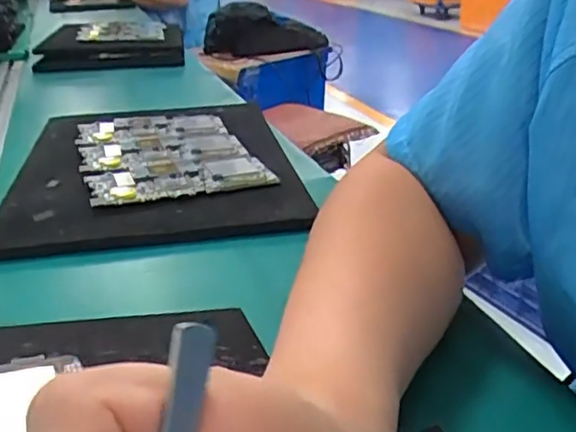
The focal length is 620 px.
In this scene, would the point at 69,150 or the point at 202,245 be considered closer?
the point at 202,245

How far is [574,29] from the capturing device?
24.0 centimetres

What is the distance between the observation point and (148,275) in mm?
443

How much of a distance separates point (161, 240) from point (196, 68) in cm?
56.6

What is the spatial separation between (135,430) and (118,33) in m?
1.02

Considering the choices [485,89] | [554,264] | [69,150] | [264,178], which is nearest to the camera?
[554,264]

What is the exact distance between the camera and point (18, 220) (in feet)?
1.54

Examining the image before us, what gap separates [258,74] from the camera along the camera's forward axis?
1516 millimetres

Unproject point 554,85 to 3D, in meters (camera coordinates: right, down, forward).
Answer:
(0.107, -0.052, 0.249)

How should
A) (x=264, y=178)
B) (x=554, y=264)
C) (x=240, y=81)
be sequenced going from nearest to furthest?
(x=554, y=264), (x=264, y=178), (x=240, y=81)

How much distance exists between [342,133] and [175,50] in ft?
1.47

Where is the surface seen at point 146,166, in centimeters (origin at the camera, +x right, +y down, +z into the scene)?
(-12.4, -4.4, 54.0)

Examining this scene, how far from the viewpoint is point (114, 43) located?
1.00m

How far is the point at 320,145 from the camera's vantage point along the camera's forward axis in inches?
49.94

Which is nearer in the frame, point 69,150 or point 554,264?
point 554,264

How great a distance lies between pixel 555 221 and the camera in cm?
26.6

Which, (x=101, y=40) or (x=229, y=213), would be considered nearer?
(x=229, y=213)

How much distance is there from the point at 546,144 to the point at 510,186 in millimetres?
45

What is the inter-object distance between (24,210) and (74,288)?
9.6 centimetres

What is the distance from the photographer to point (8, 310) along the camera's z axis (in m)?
0.43

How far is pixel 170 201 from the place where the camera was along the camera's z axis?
0.48 m

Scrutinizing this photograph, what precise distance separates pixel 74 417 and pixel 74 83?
2.917ft

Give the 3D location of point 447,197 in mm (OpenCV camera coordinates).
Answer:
(84, -10, 329)
